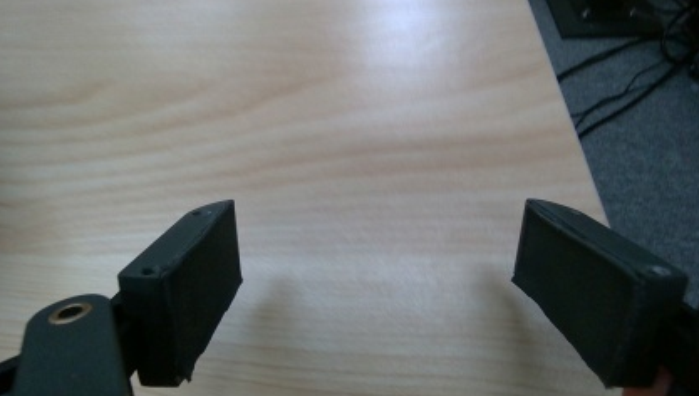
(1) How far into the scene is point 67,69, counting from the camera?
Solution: It's about 0.176 meters away.
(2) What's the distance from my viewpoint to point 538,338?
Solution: It's 0.102 meters away.
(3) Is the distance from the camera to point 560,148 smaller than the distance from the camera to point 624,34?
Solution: yes
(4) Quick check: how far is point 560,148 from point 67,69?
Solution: 0.224 meters
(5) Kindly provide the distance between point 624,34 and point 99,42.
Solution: Roughly 1.452 meters.
